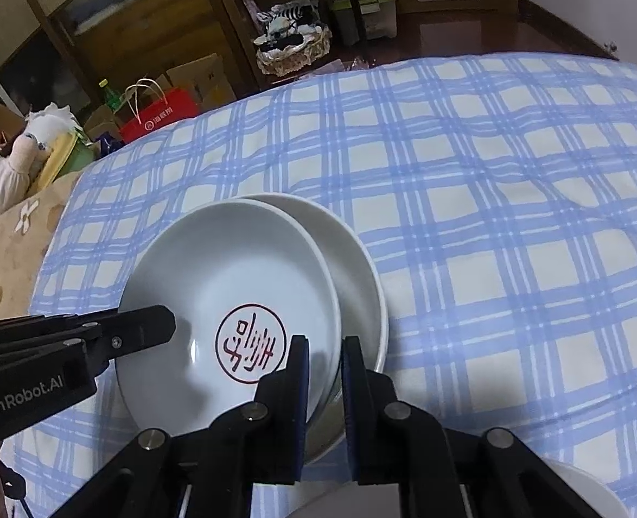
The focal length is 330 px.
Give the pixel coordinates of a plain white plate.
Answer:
(358,270)

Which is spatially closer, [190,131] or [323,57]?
[190,131]

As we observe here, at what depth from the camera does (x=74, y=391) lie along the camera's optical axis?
0.08m

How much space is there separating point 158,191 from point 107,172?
12.5 cm

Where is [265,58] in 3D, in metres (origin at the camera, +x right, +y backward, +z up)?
(-0.190, -1.014, 0.703)

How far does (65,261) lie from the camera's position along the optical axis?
0.29 metres

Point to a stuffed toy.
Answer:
(0,166)

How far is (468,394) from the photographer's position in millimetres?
143

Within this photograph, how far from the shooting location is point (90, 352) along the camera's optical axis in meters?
0.10

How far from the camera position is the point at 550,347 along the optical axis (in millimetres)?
138

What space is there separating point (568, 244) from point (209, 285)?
21.1cm

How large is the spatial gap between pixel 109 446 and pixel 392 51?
1.53 m

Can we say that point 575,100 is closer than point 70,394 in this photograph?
No

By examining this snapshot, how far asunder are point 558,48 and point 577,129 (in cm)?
161.9

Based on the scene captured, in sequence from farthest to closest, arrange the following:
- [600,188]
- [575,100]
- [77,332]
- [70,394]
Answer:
[575,100], [600,188], [77,332], [70,394]

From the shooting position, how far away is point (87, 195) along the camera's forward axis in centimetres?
34.3

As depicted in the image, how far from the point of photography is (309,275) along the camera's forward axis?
0.14 meters

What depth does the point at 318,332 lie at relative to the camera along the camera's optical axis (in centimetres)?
14.3

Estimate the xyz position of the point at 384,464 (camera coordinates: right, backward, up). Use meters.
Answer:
(0.015, -0.064, -0.046)
